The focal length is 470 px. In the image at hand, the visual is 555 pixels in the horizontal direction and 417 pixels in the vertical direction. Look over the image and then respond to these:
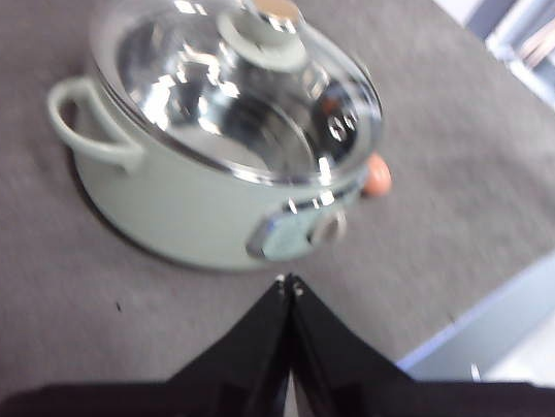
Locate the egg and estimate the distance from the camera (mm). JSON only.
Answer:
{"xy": [377, 175], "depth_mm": 538}

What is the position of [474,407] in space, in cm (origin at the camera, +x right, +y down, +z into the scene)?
(2.2, 2.3, 5.4)

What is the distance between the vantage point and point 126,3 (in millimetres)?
355

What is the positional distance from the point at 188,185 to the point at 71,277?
0.128m

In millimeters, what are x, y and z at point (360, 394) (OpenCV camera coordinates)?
(10, 22, 57)

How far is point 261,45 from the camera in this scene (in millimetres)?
335

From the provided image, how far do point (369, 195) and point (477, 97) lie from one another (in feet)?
1.323

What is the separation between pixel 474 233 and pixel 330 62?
0.293m

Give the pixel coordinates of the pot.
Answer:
[210,145]

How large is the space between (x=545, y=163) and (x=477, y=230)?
27.7 centimetres

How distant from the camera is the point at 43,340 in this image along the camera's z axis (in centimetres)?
32.5

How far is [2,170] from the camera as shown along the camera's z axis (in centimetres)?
38.9

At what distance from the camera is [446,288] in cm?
50.2

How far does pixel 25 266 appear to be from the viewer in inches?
13.76

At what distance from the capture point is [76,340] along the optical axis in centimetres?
33.3

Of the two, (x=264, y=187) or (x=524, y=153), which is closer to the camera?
(x=264, y=187)

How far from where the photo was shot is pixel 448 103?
75.8 centimetres

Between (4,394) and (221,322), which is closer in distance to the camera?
(4,394)

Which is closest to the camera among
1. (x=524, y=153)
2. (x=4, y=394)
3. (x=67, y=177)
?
(x=4, y=394)
